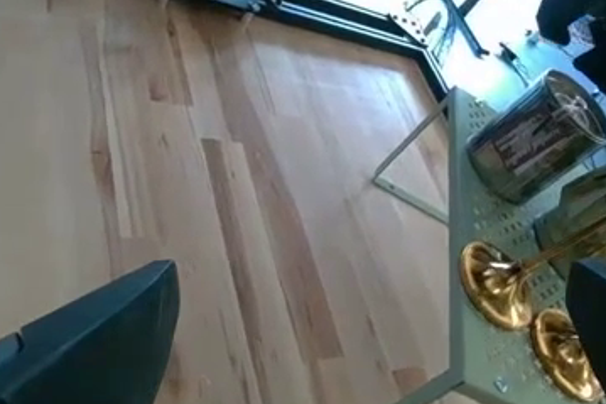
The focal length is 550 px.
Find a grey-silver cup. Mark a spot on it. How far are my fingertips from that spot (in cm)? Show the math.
Where the fingertips would meet: pixel (385, 280), depth ≈ 10.9 cm
Grey-silver cup: pixel (546, 134), depth ≈ 42.1 cm
Ahead = object depth - fingertip depth = 42.1 - 10.9 = 31.2 cm
Right of the fingertips ≈ 15.4 cm
Down from the fingertips ≈ -5.9 cm
Total distance = √(ahead² + right² + down²) = √(31.2² + 15.4² + (-5.9)²) = 35.3 cm
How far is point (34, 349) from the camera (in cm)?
6.8
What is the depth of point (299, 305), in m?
0.48
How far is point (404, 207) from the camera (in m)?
0.64
